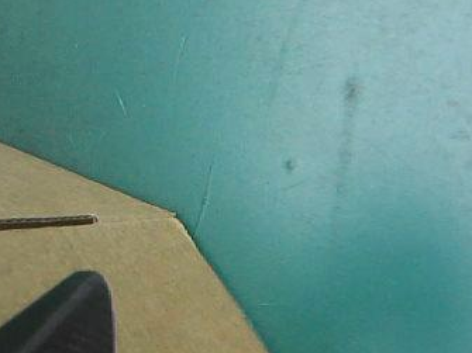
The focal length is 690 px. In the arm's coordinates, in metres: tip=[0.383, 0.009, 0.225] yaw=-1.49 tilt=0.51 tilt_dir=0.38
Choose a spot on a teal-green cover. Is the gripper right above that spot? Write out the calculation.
Teal-green cover: at (416, 48)
Going straight down, the gripper lands at: (364, 272)
Offset right in the image ≈ 0.020 m
Offset up in the image ≈ 0.087 m
Image right, in the arm's axes = (cos(yaw), sin(yaw)) = (cos(-1.49), sin(-1.49)) = (0.081, -0.997)
Image up, in the arm's axes = (-sin(yaw), cos(yaw)) = (0.997, 0.081)
Move = offset right · image right + offset up · image up = 0.020 · (0.081, -0.997) + 0.087 · (0.997, 0.081) = (0.088, -0.013) m
New position = tip + move = (0.383, 0.009) + (0.088, -0.013) = (0.471, -0.004) m
Distance to move = √(0.088² + (-0.013)²) = 0.089 m
Lined up (within 0.02 m)? 0.089 ≥ 0.02, so no
